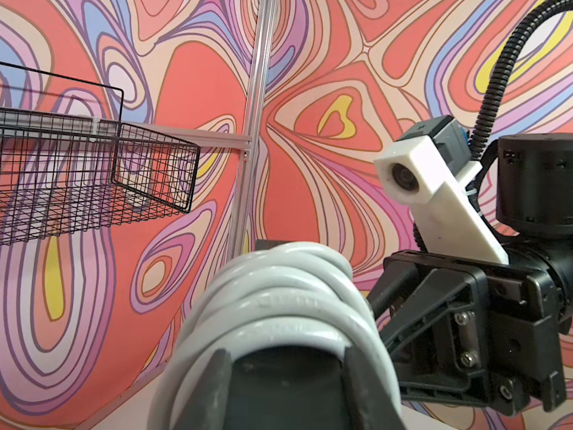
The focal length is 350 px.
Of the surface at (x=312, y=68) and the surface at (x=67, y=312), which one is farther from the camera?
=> the surface at (x=312, y=68)
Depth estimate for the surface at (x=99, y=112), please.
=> 0.515 m
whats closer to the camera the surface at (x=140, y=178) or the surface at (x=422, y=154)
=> the surface at (x=422, y=154)
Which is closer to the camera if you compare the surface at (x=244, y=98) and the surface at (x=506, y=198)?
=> the surface at (x=506, y=198)
